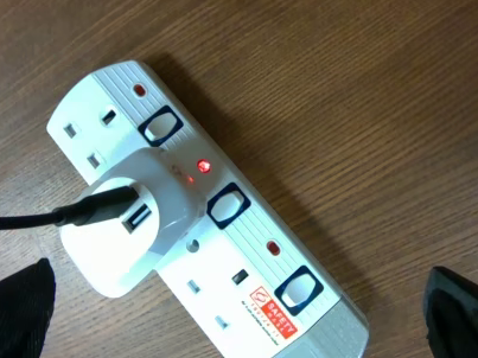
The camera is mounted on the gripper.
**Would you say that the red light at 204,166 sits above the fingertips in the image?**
yes

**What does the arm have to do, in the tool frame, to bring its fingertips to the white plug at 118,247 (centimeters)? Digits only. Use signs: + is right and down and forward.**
[-5.4, +4.1, +6.3]

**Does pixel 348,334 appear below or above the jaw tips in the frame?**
below

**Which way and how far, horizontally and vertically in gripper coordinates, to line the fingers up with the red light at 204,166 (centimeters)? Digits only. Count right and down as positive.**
[-1.9, +2.3]

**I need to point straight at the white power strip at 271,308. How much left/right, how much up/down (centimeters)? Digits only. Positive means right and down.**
[+1.5, +8.0]

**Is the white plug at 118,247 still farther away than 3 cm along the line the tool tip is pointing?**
yes

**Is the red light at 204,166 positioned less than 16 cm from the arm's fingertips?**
yes

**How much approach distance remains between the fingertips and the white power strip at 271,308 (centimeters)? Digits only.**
6.6

